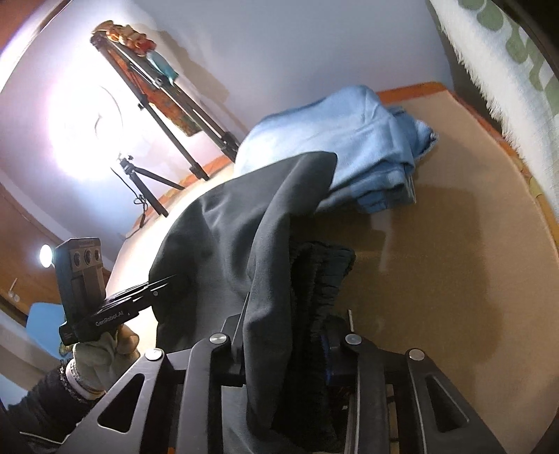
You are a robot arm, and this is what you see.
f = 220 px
Q1. How far does the camera sit from the point @ [321, 276], in cm?
A1. 10.8

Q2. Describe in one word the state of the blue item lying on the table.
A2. Folded

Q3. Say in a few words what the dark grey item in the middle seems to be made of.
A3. Soft fabric

Q4. So how far away from us is the spot at [227, 351] in this picture, in cm?
A4. 7.7

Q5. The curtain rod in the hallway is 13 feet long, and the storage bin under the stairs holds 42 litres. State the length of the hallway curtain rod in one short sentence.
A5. The hallway curtain rod is 13 feet long.

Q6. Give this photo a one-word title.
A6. Laundry

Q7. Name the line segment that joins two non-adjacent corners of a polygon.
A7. A diagonal

Q8. Compare the spot at [260, 315] with the spot at [443, 272]: which one is closer to the camera?
A8. spot at [260, 315]

Q9. is the spot at [352, 385] more distant from the lens than the spot at [400, 87]
A9. No

